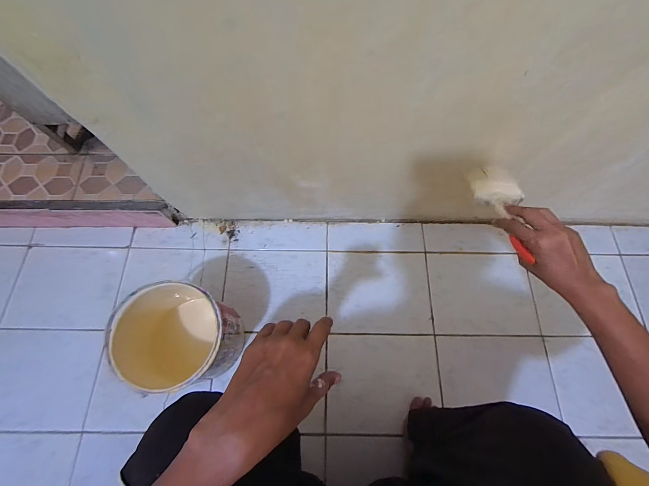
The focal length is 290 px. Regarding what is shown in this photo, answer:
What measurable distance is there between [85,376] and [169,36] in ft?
2.292

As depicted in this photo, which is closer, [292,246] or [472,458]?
[472,458]

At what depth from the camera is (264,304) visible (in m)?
0.703

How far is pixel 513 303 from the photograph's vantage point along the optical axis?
27.80 inches

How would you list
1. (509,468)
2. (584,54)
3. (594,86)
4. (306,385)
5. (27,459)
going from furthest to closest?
1. (27,459)
2. (594,86)
3. (584,54)
4. (509,468)
5. (306,385)

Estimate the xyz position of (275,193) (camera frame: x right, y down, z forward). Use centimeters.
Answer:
(-10.8, -10.8, 64.4)

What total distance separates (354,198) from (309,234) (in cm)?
16.1

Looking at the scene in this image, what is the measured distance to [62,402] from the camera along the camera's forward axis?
63.7cm

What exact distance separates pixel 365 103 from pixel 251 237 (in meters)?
0.465

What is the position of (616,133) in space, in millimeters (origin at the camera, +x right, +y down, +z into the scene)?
(455, -171, 460)

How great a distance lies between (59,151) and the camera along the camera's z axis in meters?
0.707

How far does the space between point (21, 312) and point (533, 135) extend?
3.841 ft

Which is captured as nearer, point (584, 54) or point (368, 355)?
point (584, 54)

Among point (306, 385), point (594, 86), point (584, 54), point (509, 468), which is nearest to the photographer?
point (306, 385)

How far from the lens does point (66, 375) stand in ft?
2.115

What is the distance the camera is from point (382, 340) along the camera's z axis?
66.9cm

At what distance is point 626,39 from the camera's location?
1.043ft

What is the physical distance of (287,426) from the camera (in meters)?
0.238

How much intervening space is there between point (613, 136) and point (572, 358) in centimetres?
49.7

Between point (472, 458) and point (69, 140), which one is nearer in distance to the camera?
point (472, 458)

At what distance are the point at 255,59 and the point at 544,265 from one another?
1.448 ft

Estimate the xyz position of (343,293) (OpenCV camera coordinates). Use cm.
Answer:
(4.5, 12.2, 70.9)

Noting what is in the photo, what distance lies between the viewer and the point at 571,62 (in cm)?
34.2
